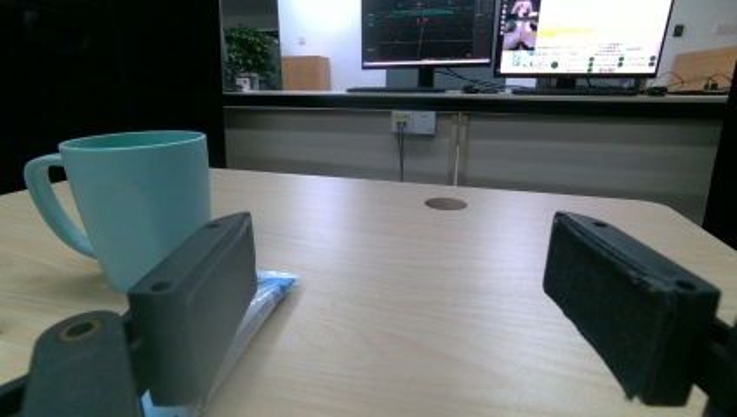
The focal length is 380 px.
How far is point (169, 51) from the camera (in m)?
1.367
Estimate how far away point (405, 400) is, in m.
0.171
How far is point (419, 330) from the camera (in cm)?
21.8
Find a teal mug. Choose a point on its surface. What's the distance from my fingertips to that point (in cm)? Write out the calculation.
Where the fingertips would meet: pixel (397, 230), depth: about 11.2 cm
Teal mug: pixel (136, 171), depth: about 22.4 cm
Ahead = object depth - fingertip depth = 22.4 - 11.2 = 11.2 cm
Right of the fingertips: about -14.7 cm
Down from the fingertips: about -2.8 cm
Distance = sqrt(ahead^2 + right^2 + down^2) = sqrt(11.2^2 + (-14.7)^2 + (-2.8)^2) = 18.7 cm
